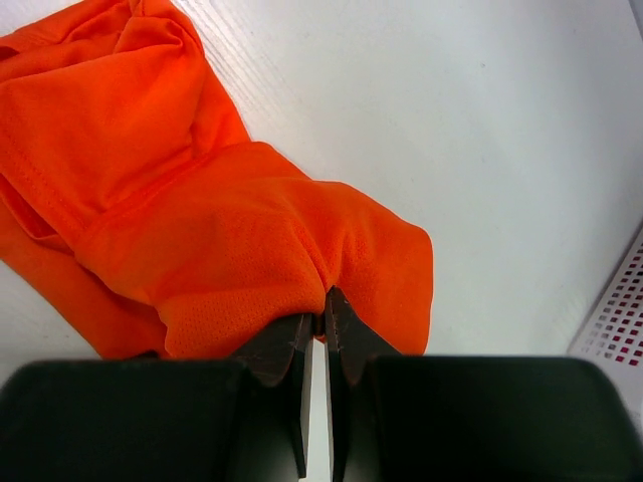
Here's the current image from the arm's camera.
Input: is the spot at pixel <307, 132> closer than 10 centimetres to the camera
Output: No.
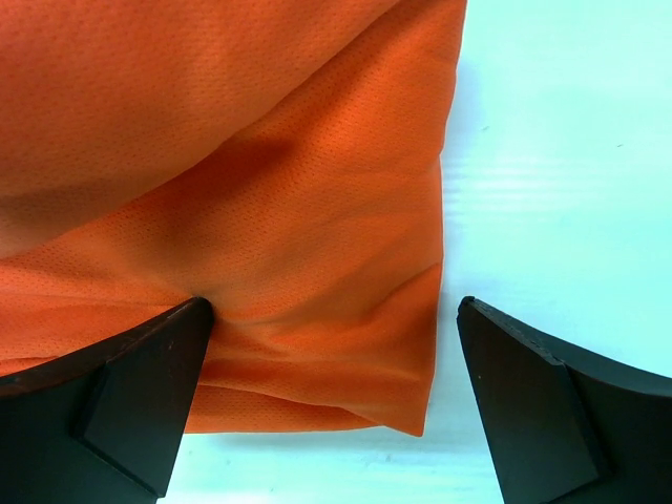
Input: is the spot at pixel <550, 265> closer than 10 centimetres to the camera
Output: No.
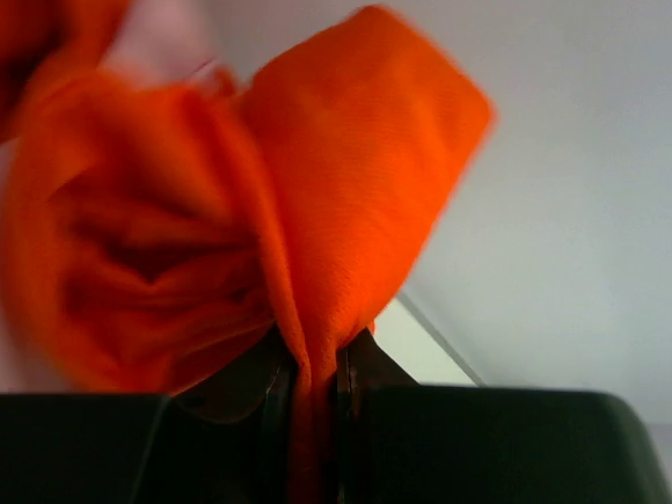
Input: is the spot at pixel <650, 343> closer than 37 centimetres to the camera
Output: No.
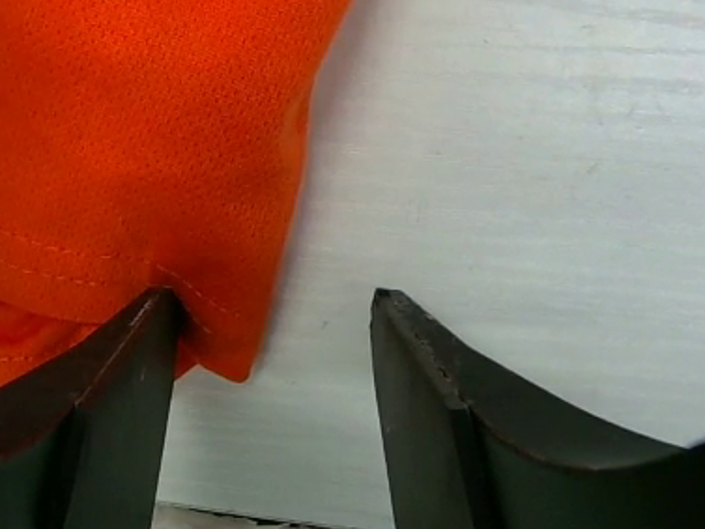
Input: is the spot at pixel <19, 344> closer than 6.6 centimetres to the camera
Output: No.
